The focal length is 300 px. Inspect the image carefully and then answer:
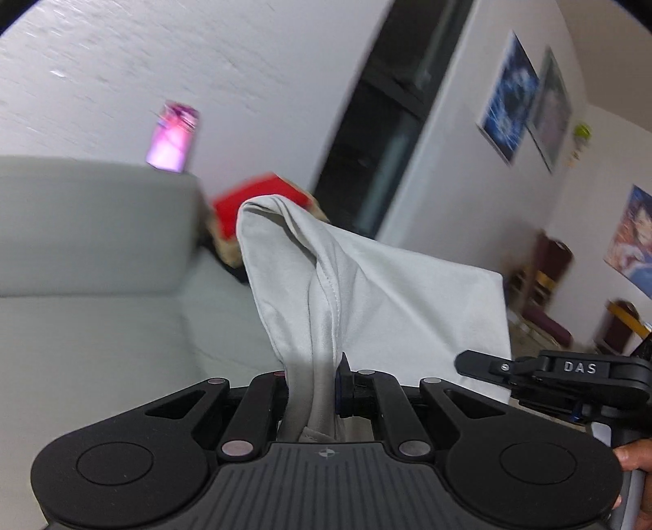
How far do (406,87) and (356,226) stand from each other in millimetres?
587

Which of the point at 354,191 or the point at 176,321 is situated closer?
the point at 176,321

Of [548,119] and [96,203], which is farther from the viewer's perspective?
[548,119]

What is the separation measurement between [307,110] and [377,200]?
545 mm

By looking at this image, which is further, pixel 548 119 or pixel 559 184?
pixel 559 184

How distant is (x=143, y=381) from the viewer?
356mm

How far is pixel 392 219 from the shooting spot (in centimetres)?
122.9

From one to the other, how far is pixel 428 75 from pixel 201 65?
833 millimetres

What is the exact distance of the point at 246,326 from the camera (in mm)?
485

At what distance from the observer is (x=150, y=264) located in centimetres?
54.1

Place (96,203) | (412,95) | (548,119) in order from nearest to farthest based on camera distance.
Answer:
(96,203) → (412,95) → (548,119)

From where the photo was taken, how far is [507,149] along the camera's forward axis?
52.10 inches

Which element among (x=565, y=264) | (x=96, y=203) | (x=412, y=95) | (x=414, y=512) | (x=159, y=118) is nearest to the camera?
(x=414, y=512)

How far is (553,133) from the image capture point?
1.556 m

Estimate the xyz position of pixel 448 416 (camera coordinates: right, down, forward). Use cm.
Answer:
(3.2, 3.4, 7.2)

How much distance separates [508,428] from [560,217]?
115.00 inches

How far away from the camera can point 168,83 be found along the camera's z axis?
19.47 inches

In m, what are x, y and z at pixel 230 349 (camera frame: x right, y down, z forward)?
(-0.156, 0.095, 0.452)

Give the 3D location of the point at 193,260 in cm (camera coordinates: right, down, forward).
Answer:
(-30.5, -6.3, 62.9)

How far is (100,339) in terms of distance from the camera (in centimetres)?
37.7

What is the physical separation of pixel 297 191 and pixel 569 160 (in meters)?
2.750

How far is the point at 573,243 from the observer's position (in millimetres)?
1988

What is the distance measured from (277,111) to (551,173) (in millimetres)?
2237
